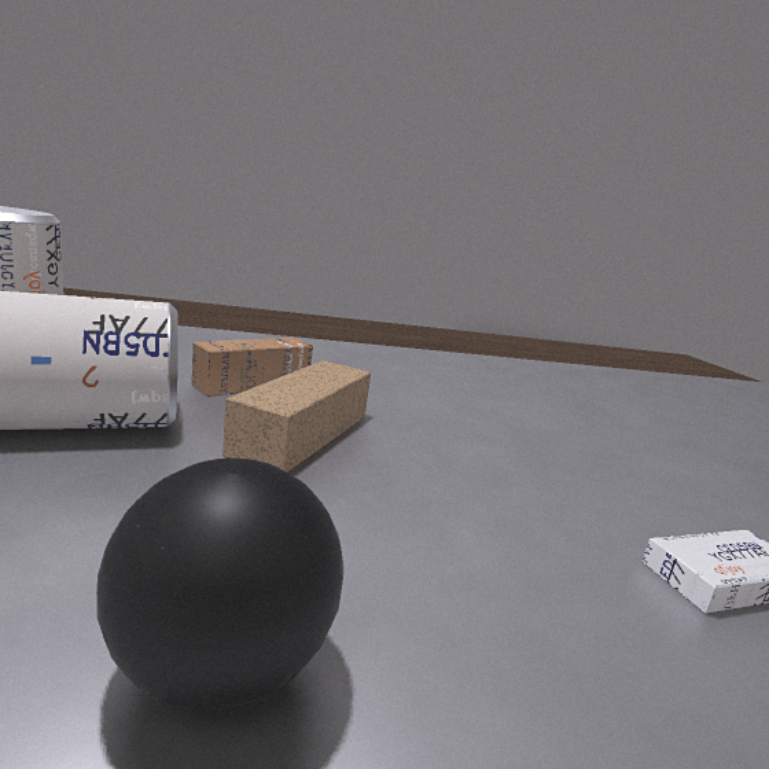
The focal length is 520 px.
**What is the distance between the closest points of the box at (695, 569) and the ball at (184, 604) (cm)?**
16.1

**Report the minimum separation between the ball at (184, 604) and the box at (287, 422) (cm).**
9.1

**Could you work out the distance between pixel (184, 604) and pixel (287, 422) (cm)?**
15.5

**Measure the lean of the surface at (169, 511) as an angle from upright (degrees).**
54

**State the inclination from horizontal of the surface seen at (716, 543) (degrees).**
0

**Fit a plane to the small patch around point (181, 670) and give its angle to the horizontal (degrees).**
90

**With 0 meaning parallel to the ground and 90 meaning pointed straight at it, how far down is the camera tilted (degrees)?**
17

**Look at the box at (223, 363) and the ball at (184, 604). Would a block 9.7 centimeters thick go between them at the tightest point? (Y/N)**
Y

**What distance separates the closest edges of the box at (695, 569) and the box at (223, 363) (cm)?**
27.6

